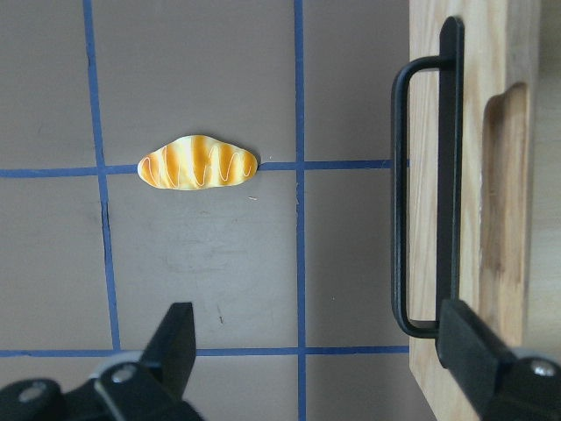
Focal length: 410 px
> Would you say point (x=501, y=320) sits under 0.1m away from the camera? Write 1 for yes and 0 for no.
0
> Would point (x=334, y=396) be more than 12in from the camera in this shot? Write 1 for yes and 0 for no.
1
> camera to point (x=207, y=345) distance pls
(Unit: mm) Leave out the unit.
534
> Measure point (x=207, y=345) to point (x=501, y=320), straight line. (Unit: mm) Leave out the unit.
403
